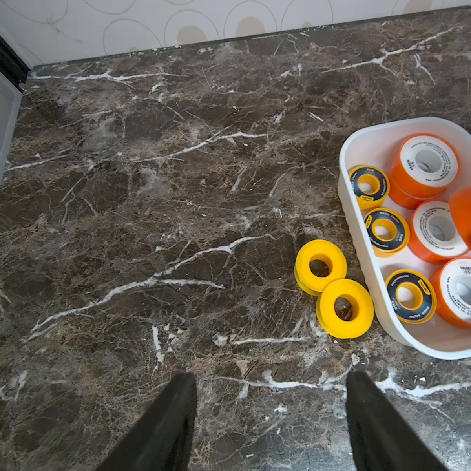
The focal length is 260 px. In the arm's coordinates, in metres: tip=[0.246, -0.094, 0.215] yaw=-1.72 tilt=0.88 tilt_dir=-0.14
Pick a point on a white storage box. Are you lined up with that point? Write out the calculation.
White storage box: pixel (342, 163)
Going straight down, the gripper lands at: (273, 365)
Gap right in the image ≈ 0.082 m
Gap up in the image ≈ 0.198 m
Image right, in the arm's axes = (cos(yaw), sin(yaw)) = (cos(-1.72), sin(-1.72)) = (-0.149, -0.989)
Image up, in the arm's axes = (-sin(yaw), cos(yaw)) = (0.989, -0.149)
Move = gap right · image right + gap up · image up = 0.082 · (-0.149, -0.989) + 0.198 · (0.989, -0.149) = (0.184, -0.111) m
Goal = tip + move = (0.246, -0.094) + (0.184, -0.111) = (0.430, -0.205) m
Length of the move = √(0.184² + (-0.111)²) = 0.215 m
Lined up (within 0.02 m)? 0.215 ≥ 0.02, so no
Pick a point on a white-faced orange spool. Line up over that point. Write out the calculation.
White-faced orange spool: pixel (466, 211)
Going straight down, the gripper lands at: (273, 365)
Gap right in the image ≈ 0.175 m
Gap up in the image ≈ 0.119 m
Image right, in the arm's axes = (cos(yaw), sin(yaw)) = (cos(-1.72), sin(-1.72)) = (-0.149, -0.989)
Image up, in the arm's axes = (-sin(yaw), cos(yaw)) = (0.989, -0.149)
Move = gap right · image right + gap up · image up = 0.175 · (-0.149, -0.989) + 0.119 · (0.989, -0.149) = (0.092, -0.191) m
Goal = tip + move = (0.246, -0.094) + (0.092, -0.191) = (0.338, -0.285) m
Length of the move = √(0.092² + (-0.191)²) = 0.212 m
Lined up to begin with (within 0.02 m)? 0.212 ≥ 0.02, so no
